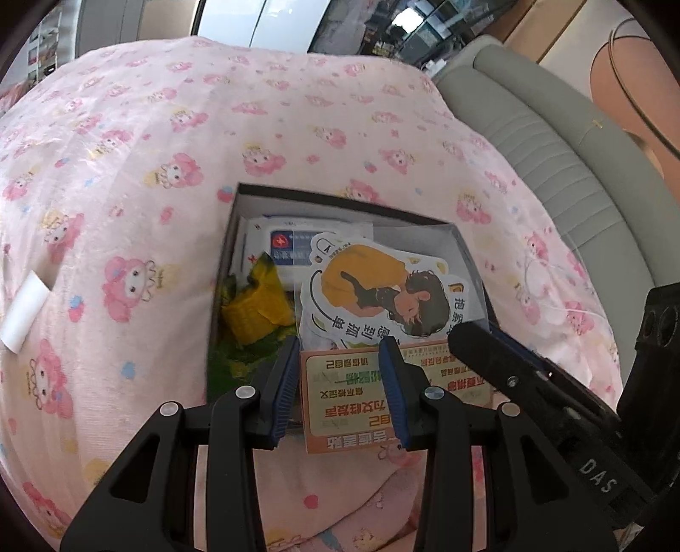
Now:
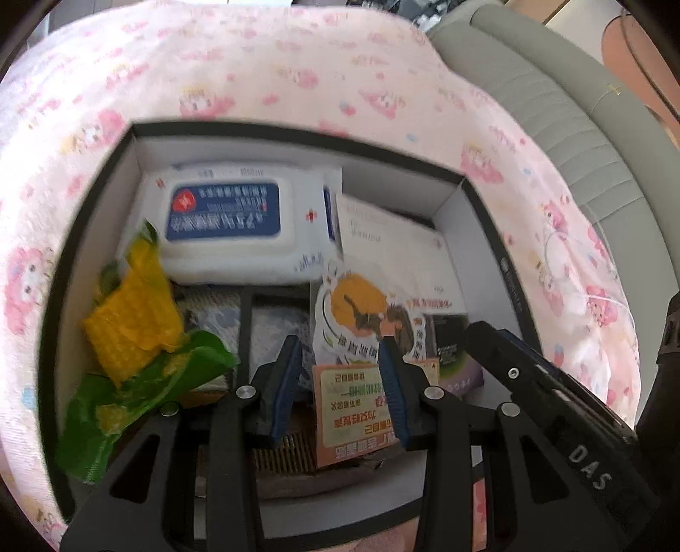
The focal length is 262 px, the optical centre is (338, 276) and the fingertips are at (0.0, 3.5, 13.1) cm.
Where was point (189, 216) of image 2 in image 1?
[284, 250]
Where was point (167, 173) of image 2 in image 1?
[260, 219]
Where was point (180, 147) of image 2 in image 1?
[269, 203]
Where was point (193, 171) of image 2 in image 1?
[280, 221]
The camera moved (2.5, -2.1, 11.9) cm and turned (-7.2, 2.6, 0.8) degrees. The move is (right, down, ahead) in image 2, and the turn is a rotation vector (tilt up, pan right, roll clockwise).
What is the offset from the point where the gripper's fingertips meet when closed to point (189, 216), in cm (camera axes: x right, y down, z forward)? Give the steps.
Same point in image 1: (284, 250)
Lens distortion: too large to triangulate
Depth by eye ≈ 14.2 cm
Right of the camera ≈ -9.4 cm
Down from the camera ≈ -3.8 cm
From the fingertips = (right, down, depth) - fingertips = (-9.4, -3.8, 14.2) - (0.0, 3.5, 13.1) = (-9.4, -7.3, 1.1) cm
Between the fingers? no
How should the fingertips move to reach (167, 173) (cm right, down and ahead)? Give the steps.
Same point in image 1: (260, 219)
Lens distortion: too large to triangulate
Depth by eye ≈ 15.2 cm
Right of the camera ≈ -12.7 cm
Down from the camera ≈ -7.7 cm
From the fingertips = (right, down, depth) - fingertips = (-12.7, -7.7, 15.2) - (0.0, 3.5, 13.1) = (-12.7, -11.2, 2.1) cm
Between the fingers? no
